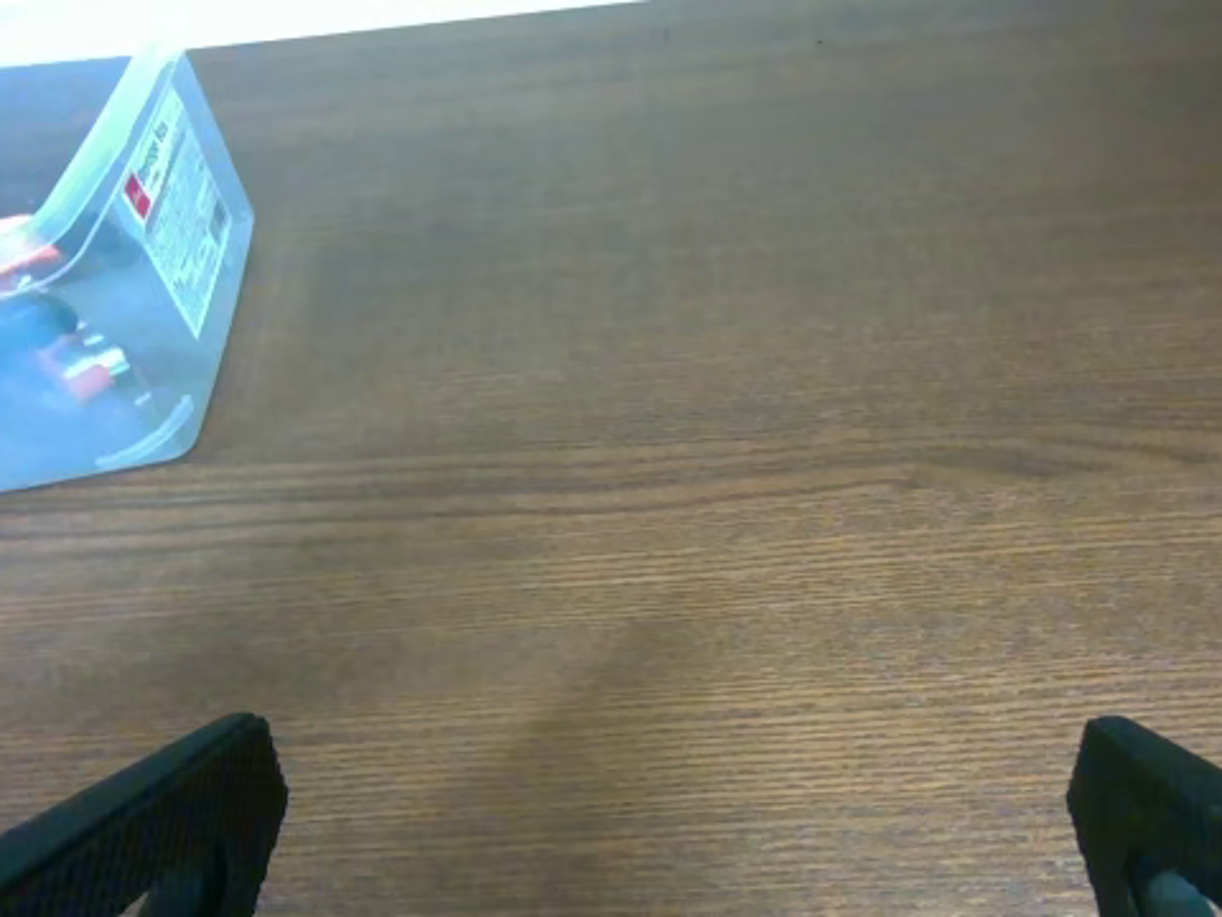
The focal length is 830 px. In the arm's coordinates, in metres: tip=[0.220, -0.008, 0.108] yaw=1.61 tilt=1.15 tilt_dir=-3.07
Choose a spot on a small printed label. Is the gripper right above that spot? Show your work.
Small printed label: at (166, 174)
Going straight down, the gripper lands: below the image
Gap right in the image ≈ -0.187 m
Gap up in the image ≈ 0.230 m
Image right, in the arm's axes = (cos(yaw), sin(yaw)) = (cos(1.61), sin(1.61)) = (-0.039, 0.999)
Image up, in the arm's axes = (-sin(yaw), cos(yaw)) = (-0.999, -0.039)
Move = gap right × image right + gap up × image up = -0.187 × (-0.039, 0.999) + 0.230 × (-0.999, -0.039) = (-0.222, -0.196) m
Goal = tip + move = (0.220, -0.008) + (-0.222, -0.196) = (-0.002, -0.204) m
Length of the move = √((-0.222)² + (-0.196)²) = 0.296 m
Lined up (within 0.02 m)? 0.296 ≥ 0.02, so no
